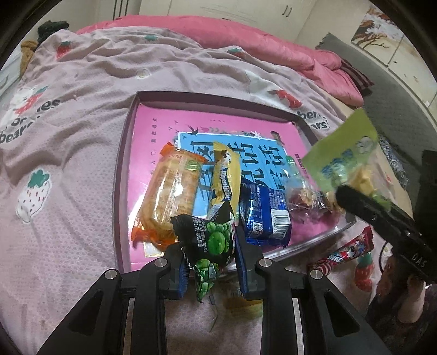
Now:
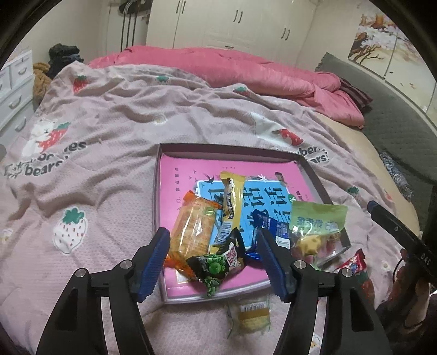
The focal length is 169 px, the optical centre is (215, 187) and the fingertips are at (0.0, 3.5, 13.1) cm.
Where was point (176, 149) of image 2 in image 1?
[156, 98]
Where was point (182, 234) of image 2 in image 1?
[157, 195]
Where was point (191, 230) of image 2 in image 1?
[169, 189]
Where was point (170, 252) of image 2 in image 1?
[143, 220]
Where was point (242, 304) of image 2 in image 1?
[229, 288]
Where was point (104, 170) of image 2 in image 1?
[73, 124]
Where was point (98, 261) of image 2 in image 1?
[55, 228]
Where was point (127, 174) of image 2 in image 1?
[97, 127]
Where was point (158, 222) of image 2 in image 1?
[125, 178]
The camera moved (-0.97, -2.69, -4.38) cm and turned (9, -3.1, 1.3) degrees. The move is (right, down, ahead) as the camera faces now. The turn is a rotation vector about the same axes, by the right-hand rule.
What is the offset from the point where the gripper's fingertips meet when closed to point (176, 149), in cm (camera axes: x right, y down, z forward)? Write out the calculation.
In image 1: (156, 98)
Lens distortion: too large to triangulate
Depth by eye ≈ 26.8 cm
Right of the camera ≈ -6.4 cm
Down from the camera ≈ -6.1 cm
Offset = (right, down, depth) - fingertips = (-6.4, -6.1, 26.8) - (0.0, 3.5, 13.1) = (-6.4, -9.6, 13.7) cm
If I closed now, would that point be between the fingertips? no
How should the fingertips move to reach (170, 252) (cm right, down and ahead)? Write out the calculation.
In image 1: (143, 220)
Lens distortion: too large to triangulate
Depth by eye ≈ 16.6 cm
Right of the camera ≈ -4.8 cm
Down from the camera ≈ 7.0 cm
Offset = (right, down, depth) - fingertips = (-4.8, 7.0, 16.6) - (0.0, 3.5, 13.1) = (-4.8, 3.5, 3.5) cm
If I closed now, would that point be between the fingertips? no
